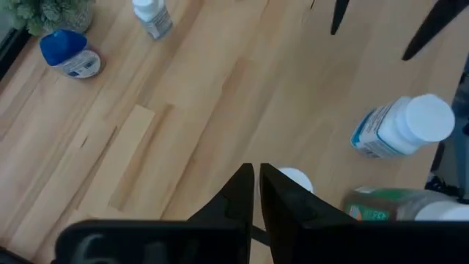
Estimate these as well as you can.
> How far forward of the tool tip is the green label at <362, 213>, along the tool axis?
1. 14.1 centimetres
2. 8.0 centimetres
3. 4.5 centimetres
2
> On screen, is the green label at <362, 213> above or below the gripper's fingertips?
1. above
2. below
2
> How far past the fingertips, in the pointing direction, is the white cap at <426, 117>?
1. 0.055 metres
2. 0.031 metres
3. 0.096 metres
3
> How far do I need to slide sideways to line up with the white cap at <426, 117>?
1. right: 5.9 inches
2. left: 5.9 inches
1
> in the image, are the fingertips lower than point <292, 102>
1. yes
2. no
1
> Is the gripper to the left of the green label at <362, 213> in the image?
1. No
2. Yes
2
